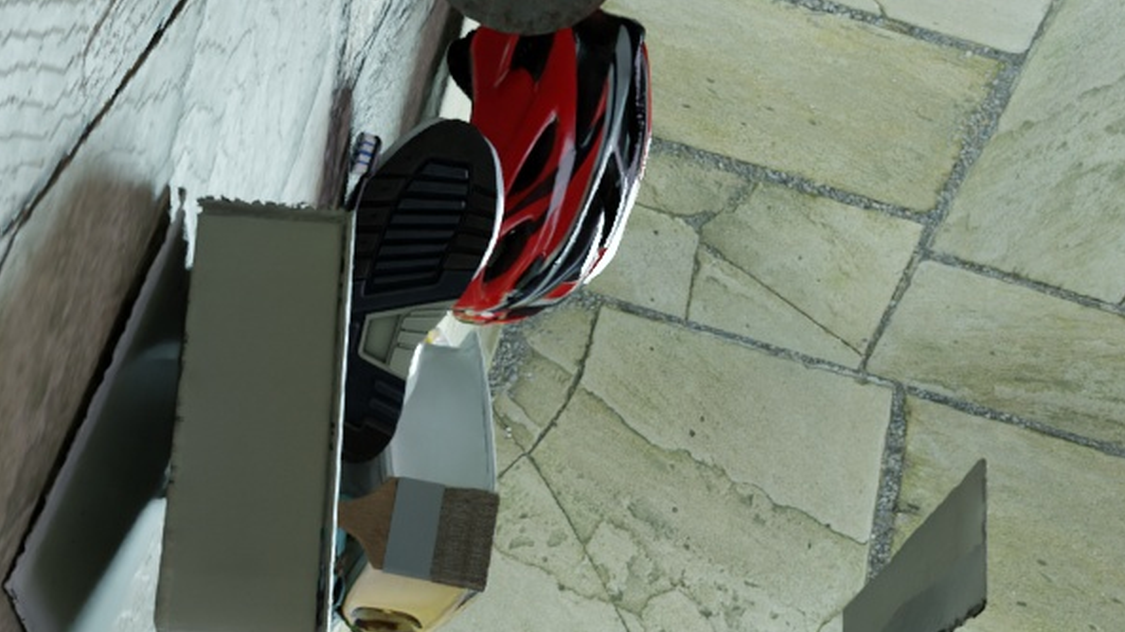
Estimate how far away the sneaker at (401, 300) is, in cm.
108.3
